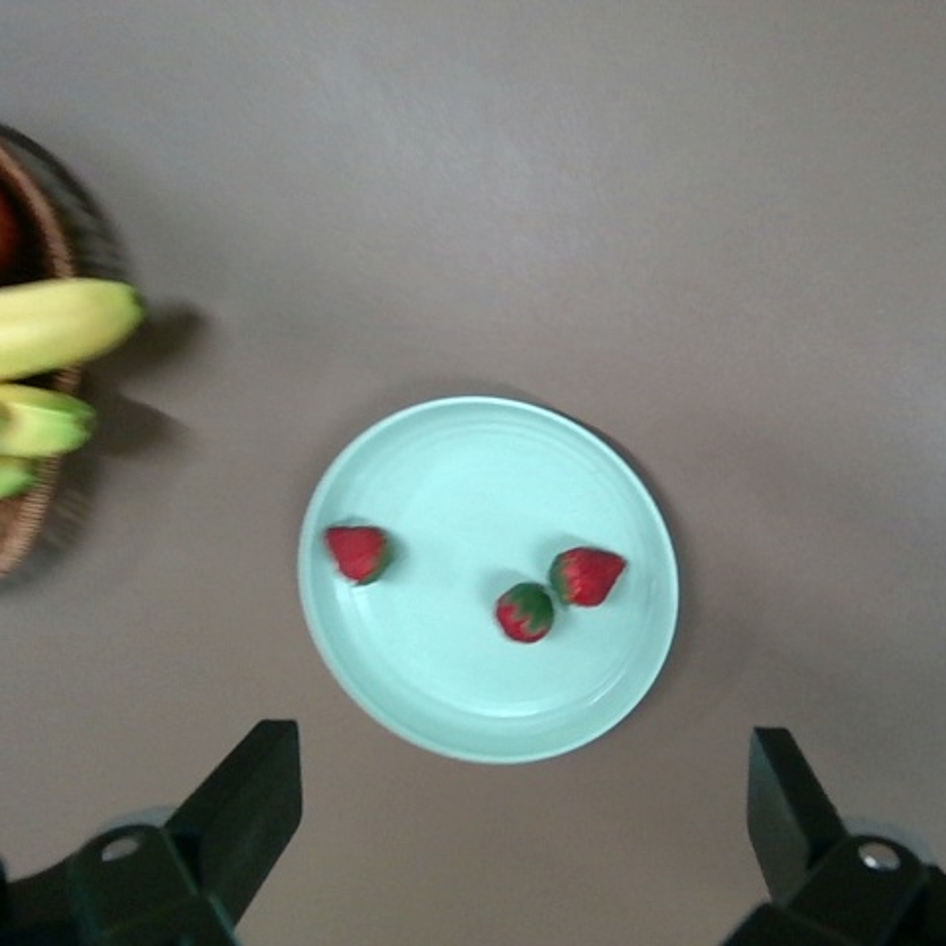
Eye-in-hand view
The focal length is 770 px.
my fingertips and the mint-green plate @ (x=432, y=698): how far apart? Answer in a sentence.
From the end effector fingertips to the mint-green plate @ (x=432, y=698) it is 28.0 centimetres.
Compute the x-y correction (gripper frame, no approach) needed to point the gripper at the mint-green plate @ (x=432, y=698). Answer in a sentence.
The gripper should go 7.0 centimetres to the left and 8.3 centimetres down.
